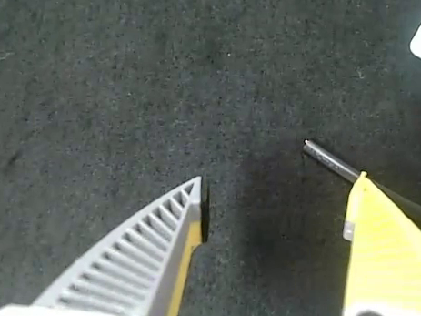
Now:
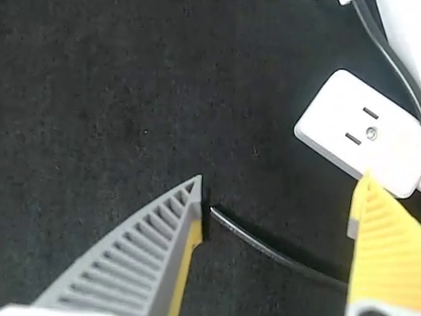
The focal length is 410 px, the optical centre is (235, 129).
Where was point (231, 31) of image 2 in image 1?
out of view
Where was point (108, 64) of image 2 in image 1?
out of view
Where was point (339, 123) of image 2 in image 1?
out of view
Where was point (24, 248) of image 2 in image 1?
[88, 183]
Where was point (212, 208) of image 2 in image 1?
[306, 142]
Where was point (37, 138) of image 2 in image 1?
[110, 62]
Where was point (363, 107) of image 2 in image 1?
out of view
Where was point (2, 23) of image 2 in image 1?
out of view
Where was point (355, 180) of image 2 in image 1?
out of view
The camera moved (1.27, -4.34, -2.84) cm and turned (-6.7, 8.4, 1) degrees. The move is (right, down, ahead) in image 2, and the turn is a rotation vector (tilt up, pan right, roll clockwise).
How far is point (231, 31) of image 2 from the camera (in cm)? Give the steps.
In image 1: out of view, so can't triangulate
Depth ~ 16.5 cm
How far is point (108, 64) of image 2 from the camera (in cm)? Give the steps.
In image 1: out of view, so can't triangulate
Depth ~ 16.5 cm
